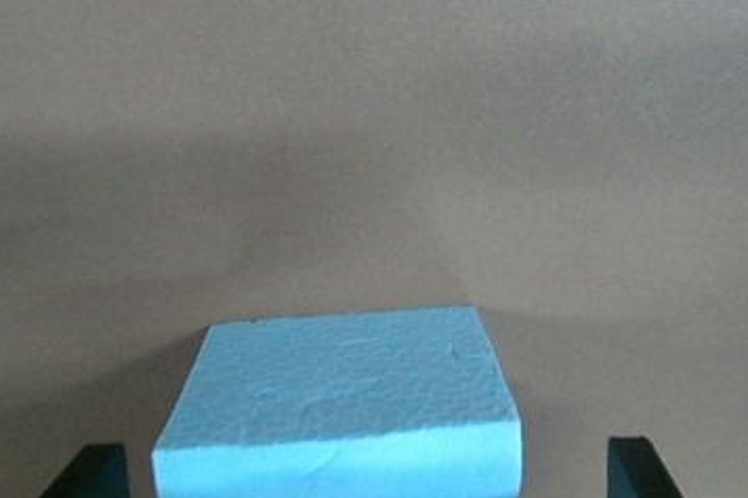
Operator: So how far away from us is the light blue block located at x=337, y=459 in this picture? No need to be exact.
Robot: 13 cm, roughly.
